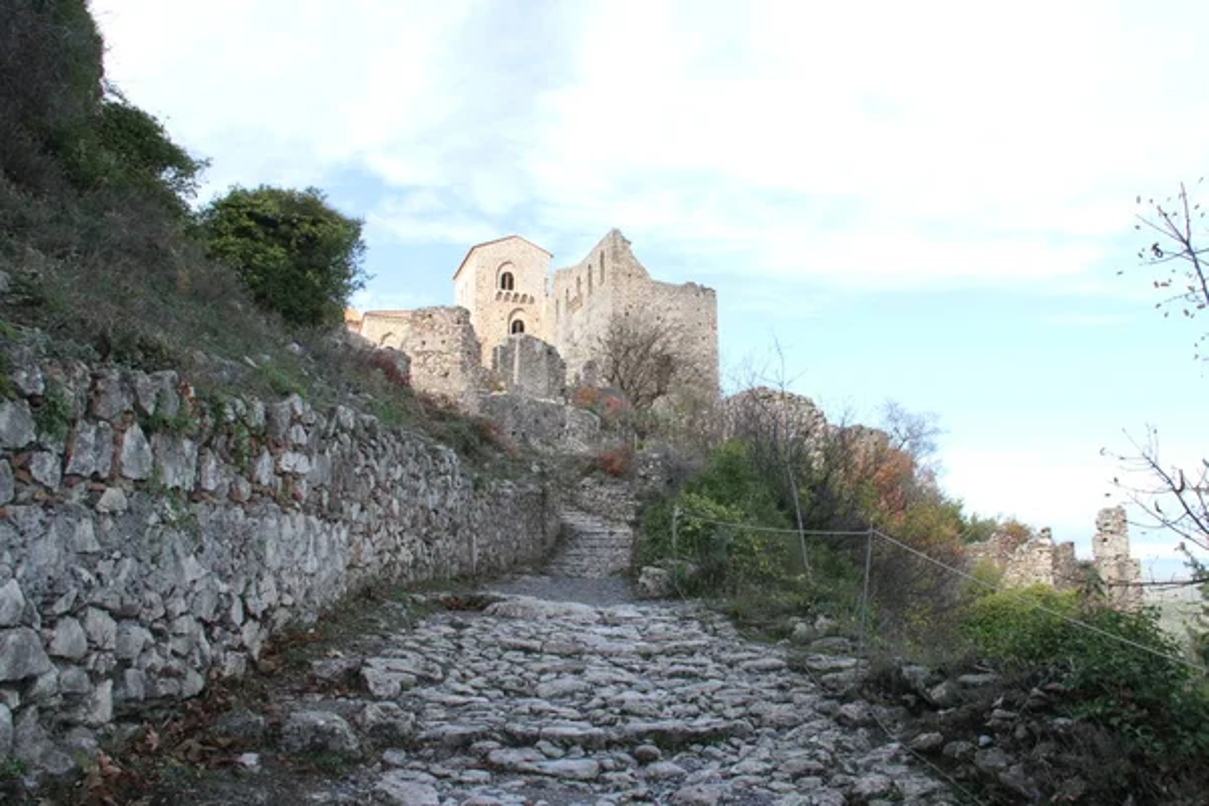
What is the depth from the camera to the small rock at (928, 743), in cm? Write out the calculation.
Opposite edges: (908, 744), (944, 742)
Physical size across the view ≈ 19.9 cm
Apparent size = √((944 - 908)² + (744 - 742)²) = 36 px
Focal length ≈ 910 px
Depth = focal length · physical size / apparent size = 910 · 19.9 / 36 = 503.0 cm
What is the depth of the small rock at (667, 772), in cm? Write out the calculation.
Opposite edges: (643, 772), (686, 770)
Physical size across the view ≈ 24.2 cm
Apparent size = √((686 - 643)² + (772 - 770)²) = 43 px
Depth = focal length · physical size / apparent size = 910 · 24.2 / 43 = 512.1 cm
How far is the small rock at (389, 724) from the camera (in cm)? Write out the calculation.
Opposite edges: (356, 716), (416, 728)
Physical size across the view ≈ 35.8 cm
Apparent size = √((416 - 356)² + (728 - 716)²) = 61 px
Depth = focal length · physical size / apparent size = 910 · 35.8 / 61 = 534.1 cm
